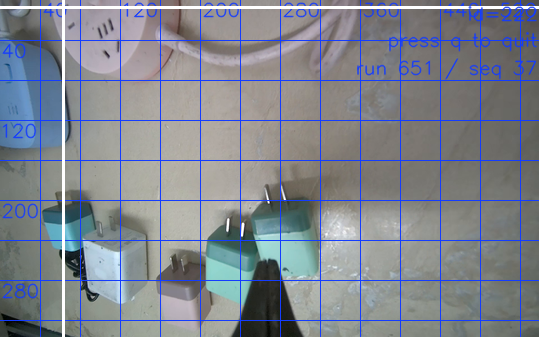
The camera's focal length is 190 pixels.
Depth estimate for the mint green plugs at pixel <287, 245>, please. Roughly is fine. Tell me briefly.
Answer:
Roughly 12 cm.
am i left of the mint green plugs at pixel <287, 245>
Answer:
yes
